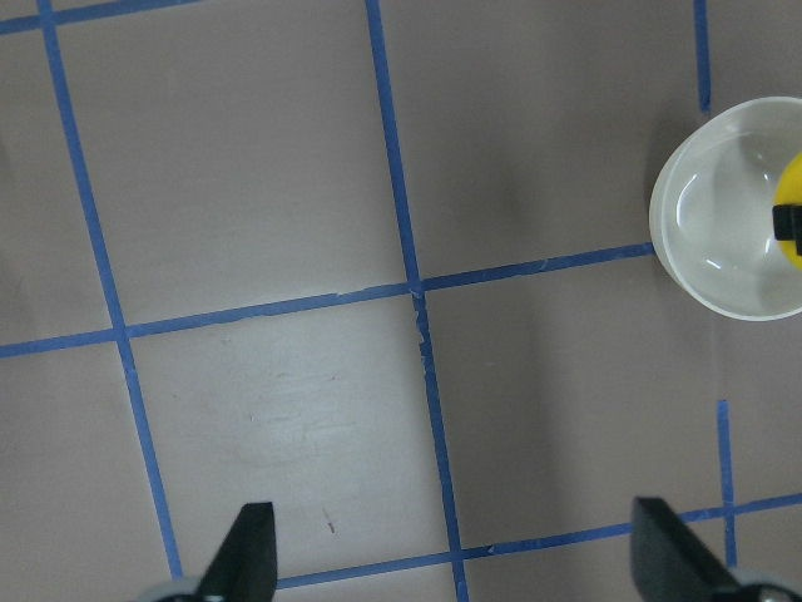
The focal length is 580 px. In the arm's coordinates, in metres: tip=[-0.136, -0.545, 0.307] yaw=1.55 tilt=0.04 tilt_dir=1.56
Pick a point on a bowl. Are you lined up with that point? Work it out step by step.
Bowl: pixel (711, 226)
Spot straight below the gripper: (408, 330)
Offset right in the picture ≈ 0.240 m
Offset up in the picture ≈ 0.080 m
Picture right, in the arm's axes = (cos(yaw), sin(yaw)) = (cos(1.55), sin(1.55)) = (0.021, 1.000)
Picture up, in the arm's axes = (-sin(yaw), cos(yaw)) = (-1.000, 0.021)
Move = offset right * picture right + offset up * picture up = 0.240 * (0.021, 1.000) + 0.080 * (-1.000, 0.021) = (-0.075, 0.242) m
Goal = tip + move = (-0.136, -0.545) + (-0.075, 0.242) = (-0.211, -0.303) m
Distance to move = sqrt((-0.075)^2 + 0.242^2) = 0.253 m
Lined up (within 0.02 m)? 0.253 >= 0.02, so no
